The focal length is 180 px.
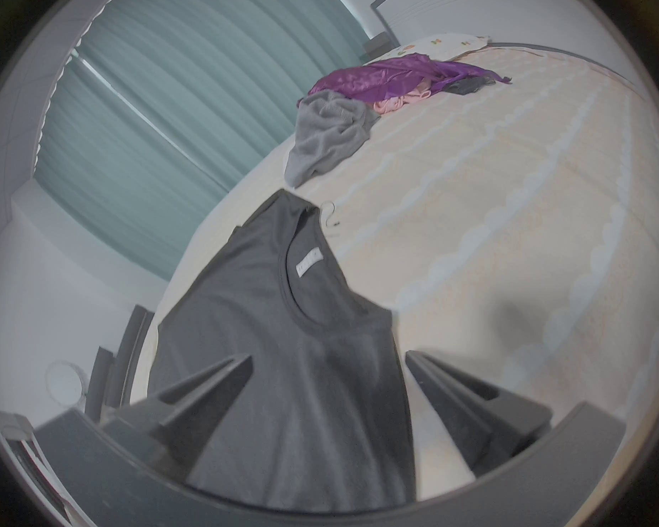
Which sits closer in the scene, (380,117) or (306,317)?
(306,317)

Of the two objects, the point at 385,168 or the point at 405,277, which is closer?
the point at 405,277

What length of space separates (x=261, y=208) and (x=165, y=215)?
1920mm

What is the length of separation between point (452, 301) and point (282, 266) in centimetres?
17.4

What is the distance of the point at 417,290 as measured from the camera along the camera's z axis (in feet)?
0.39

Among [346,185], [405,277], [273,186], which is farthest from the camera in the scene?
[273,186]

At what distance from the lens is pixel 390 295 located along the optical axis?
129 millimetres

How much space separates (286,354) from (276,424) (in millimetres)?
59

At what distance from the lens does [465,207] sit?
0.12 meters

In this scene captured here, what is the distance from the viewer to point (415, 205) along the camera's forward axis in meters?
0.16

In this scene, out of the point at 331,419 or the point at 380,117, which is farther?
the point at 380,117

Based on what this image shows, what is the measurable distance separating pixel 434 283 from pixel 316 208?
0.18m

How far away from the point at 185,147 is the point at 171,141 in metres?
0.14

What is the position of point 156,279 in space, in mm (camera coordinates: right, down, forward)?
(-2376, 219, 1927)

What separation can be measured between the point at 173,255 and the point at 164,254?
0.12 meters

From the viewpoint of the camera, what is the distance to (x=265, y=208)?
0.34 m

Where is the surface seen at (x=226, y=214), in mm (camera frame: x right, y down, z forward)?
(-415, -198, 670)

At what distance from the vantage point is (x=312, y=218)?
0.24m

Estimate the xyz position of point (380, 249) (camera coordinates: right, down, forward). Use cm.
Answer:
(4.3, -1.2, 15.5)

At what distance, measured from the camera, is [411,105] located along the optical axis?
0.29m

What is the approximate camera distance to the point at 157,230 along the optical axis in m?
1.52

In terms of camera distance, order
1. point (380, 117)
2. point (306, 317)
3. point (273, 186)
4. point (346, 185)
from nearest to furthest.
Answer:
point (306, 317)
point (346, 185)
point (380, 117)
point (273, 186)

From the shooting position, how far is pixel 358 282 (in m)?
0.15
